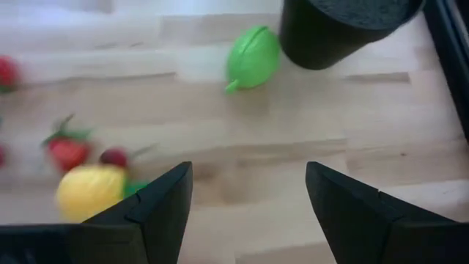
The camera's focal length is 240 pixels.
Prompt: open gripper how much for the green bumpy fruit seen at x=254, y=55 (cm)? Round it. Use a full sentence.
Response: To fit around the green bumpy fruit seen at x=254, y=55, the fingers should spread 5cm.

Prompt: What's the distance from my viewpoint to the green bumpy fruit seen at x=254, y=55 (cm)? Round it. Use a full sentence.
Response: From where the picture was taken, the green bumpy fruit seen at x=254, y=55 is about 23cm away.

